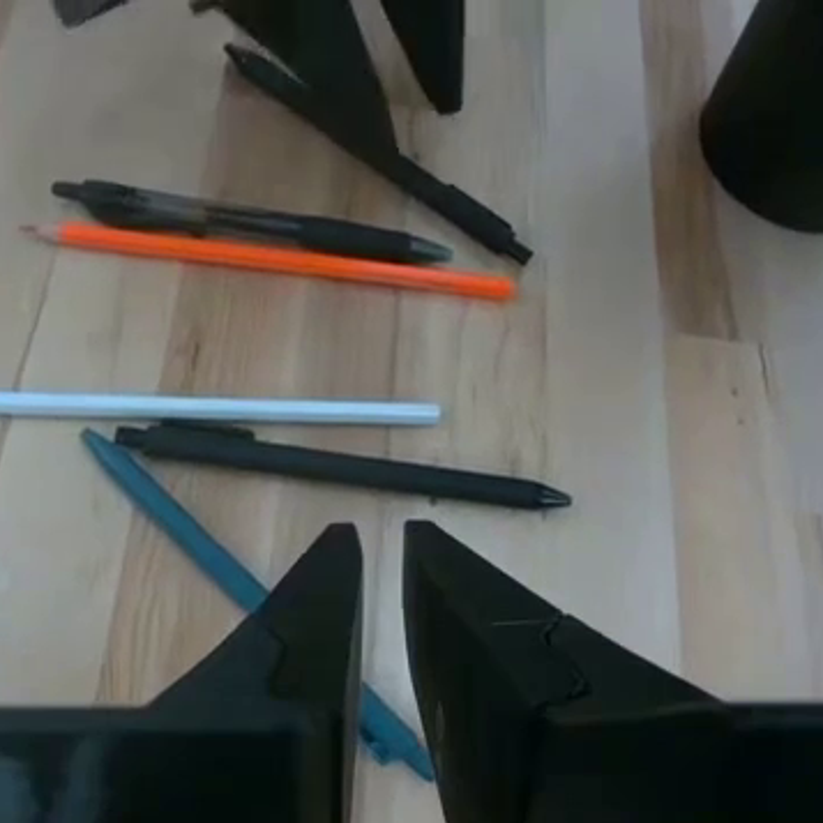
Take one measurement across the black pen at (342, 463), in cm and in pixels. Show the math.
True span ≈ 14.6 cm
Endpoints: (116, 431), (568, 495)
Span in pixels = √((568 - 116)² + (495 - 431)²) = 457 px
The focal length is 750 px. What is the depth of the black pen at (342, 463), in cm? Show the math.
Distance = focal length · true span / span in pixels = 750 · 14.6 / 457 = 24.0 cm
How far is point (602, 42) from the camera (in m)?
0.326
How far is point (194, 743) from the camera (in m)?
0.035
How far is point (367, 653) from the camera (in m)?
0.224
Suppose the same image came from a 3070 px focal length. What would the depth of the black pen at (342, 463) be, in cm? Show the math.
Distance = focal length · true span / span in pixels = 3070 · 14.6 / 457 = 98.1 cm
